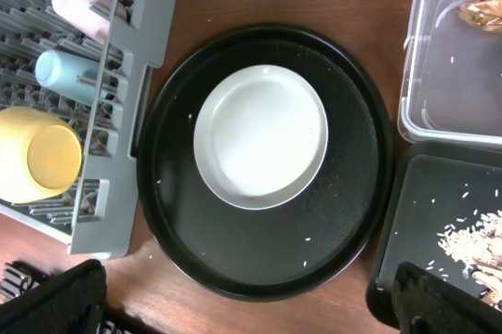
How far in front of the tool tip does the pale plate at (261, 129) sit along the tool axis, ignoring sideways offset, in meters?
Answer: It's 0.320 meters.
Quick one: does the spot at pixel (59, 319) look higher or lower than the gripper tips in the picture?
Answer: In the picture, the spot at pixel (59, 319) appears lower than the gripper tips.
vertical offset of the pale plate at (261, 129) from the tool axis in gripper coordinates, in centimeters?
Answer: Go 5.3 centimeters down.
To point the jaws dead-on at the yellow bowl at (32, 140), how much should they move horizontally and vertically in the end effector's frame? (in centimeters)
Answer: You'd move 24.9 centimeters left and 4.4 centimeters down.
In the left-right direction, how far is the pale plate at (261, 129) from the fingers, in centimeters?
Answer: My estimate is 1.7 centimeters right.
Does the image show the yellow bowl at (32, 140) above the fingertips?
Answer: Yes.
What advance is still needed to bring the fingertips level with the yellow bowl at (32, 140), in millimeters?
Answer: Still 250 millimeters.
